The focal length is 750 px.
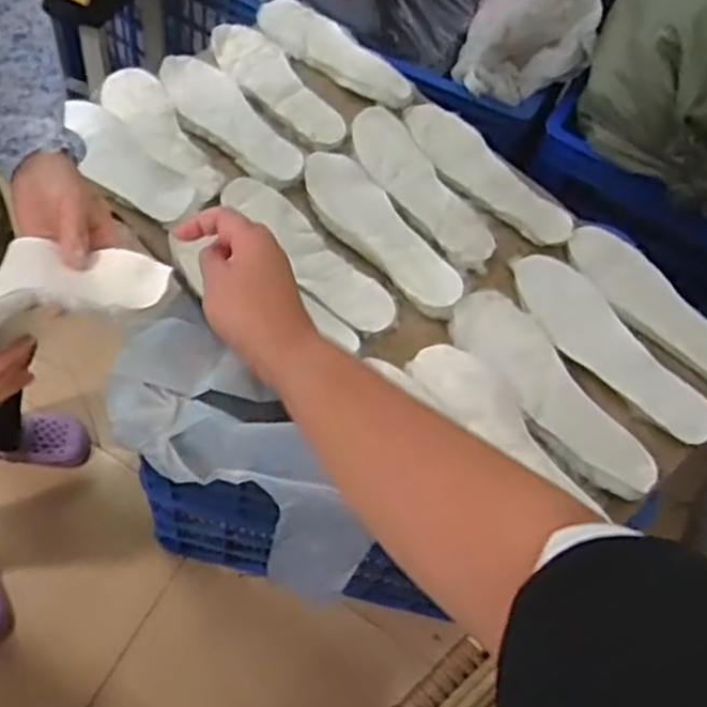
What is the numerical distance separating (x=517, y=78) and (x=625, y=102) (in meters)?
0.200

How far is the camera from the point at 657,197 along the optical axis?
3.954 ft

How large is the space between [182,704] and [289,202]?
83.1cm

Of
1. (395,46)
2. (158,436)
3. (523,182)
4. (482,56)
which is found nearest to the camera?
(158,436)

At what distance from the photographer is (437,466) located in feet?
1.429

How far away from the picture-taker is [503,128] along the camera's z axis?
4.198 feet

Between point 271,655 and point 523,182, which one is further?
point 271,655

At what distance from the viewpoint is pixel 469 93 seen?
1.217 m

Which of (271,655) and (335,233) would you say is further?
(271,655)

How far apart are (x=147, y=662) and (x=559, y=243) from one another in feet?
3.056

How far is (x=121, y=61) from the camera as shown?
1.590 metres

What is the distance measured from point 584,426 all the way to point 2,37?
0.695m

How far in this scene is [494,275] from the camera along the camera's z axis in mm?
964

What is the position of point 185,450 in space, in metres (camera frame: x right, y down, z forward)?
(-0.177, 0.101, 0.785)

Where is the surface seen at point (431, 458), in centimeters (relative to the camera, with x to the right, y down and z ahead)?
(4.2, 5.7, 43.6)

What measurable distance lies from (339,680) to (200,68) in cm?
98.2

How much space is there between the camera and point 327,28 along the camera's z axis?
1088 mm

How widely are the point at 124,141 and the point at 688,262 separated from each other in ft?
3.006

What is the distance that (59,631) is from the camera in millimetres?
1253

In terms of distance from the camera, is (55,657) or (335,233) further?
(55,657)

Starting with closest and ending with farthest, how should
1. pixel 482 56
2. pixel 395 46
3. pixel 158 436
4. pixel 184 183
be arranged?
pixel 158 436, pixel 184 183, pixel 482 56, pixel 395 46

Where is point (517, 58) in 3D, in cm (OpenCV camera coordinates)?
(26.6, -48.6, 123.5)

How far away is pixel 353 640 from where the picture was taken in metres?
1.277
